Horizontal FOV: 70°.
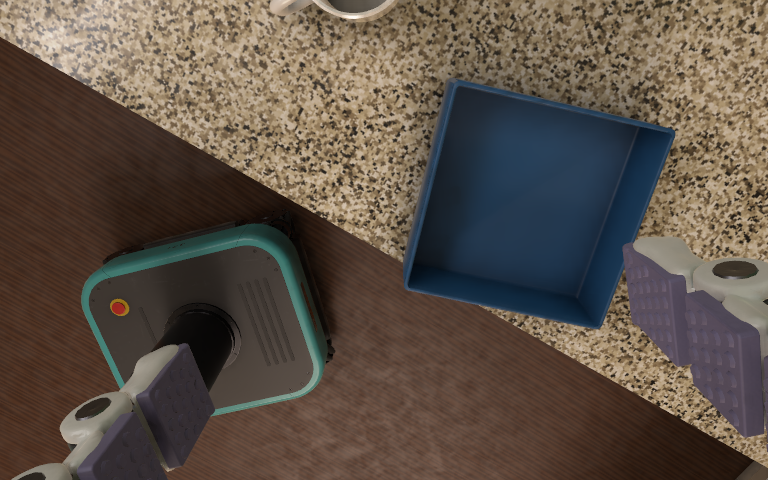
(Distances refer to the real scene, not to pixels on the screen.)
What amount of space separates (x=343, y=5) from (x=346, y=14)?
92 mm

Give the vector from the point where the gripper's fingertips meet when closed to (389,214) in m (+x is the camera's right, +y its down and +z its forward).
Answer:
(0.000, -0.051, 0.432)

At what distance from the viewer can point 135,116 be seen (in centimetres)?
146.4

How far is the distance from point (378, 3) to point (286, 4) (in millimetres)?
104

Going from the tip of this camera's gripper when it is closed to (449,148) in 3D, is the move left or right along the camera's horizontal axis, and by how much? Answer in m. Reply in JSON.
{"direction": "right", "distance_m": 0.060}

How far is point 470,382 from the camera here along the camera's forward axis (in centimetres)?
170.5

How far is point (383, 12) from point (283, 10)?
8.4cm

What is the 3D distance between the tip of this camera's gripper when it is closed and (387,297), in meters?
1.477

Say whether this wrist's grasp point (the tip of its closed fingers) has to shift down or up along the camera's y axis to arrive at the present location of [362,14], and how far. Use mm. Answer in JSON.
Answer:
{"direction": "up", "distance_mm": 200}

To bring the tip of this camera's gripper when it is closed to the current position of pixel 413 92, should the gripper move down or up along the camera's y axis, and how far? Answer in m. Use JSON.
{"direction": "up", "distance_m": 0.169}

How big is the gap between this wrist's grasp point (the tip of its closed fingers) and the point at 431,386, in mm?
1630

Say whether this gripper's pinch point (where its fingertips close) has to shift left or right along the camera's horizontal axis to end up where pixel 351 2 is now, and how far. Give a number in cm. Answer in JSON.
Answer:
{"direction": "left", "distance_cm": 3.6}

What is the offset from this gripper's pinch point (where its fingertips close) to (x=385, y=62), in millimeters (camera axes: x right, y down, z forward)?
(-4, -196, 383)

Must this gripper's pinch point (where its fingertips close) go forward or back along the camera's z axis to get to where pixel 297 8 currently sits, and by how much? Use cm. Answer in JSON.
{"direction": "forward", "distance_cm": 34.2}

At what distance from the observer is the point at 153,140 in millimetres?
1484

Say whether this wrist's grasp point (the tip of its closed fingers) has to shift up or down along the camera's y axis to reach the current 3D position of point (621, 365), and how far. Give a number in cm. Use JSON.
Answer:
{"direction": "down", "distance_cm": 12.0}

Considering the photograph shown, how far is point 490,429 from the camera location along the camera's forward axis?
5.770 feet

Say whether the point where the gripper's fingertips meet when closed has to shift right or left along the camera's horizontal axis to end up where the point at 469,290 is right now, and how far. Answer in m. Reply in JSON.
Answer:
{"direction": "right", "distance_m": 0.081}

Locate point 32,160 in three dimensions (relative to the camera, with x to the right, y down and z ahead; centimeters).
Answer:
(-96.6, -21.8, 150.9)

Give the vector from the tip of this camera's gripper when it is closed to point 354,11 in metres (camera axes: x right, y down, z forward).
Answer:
(-0.033, -0.237, 0.363)
